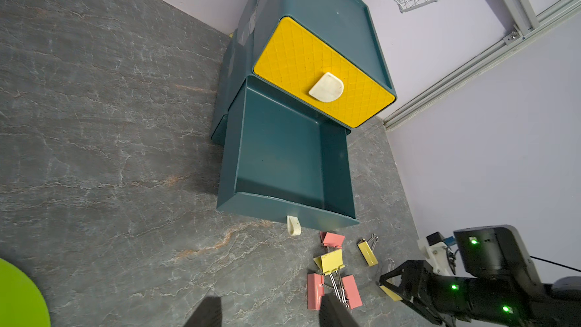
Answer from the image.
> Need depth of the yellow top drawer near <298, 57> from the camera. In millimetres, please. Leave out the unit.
250
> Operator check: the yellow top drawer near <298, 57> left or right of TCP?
right
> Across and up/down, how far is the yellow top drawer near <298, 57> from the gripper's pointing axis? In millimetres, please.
35 to the right and 90 up
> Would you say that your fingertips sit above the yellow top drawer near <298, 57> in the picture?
no
